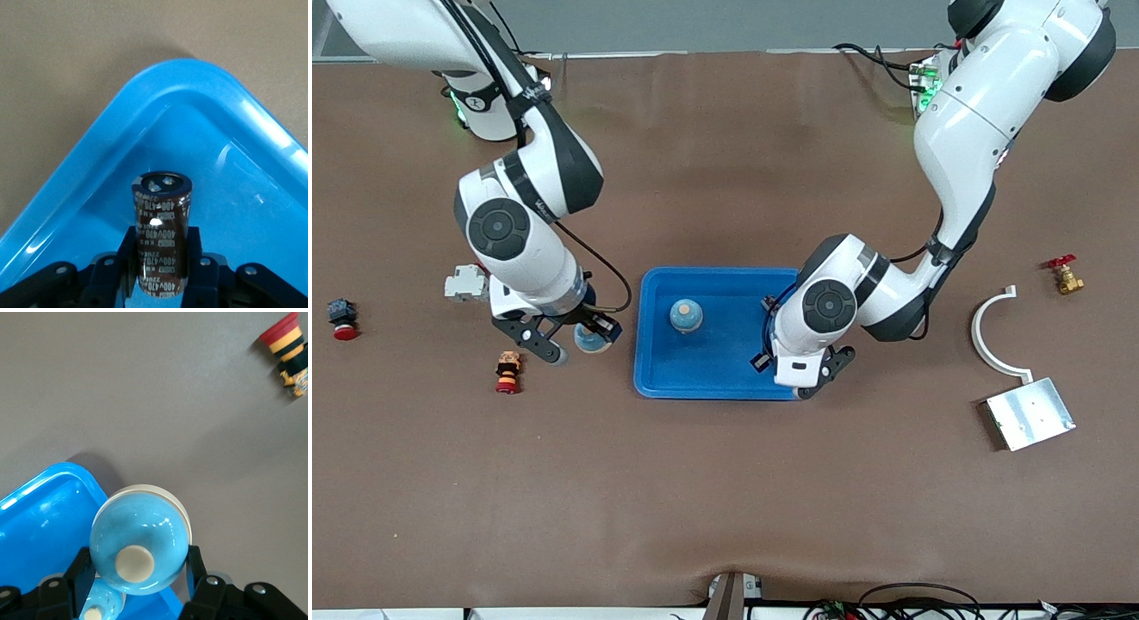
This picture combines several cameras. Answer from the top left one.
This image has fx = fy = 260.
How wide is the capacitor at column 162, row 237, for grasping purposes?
Looks like 25 millimetres.

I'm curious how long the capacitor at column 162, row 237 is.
Looks like 65 millimetres.

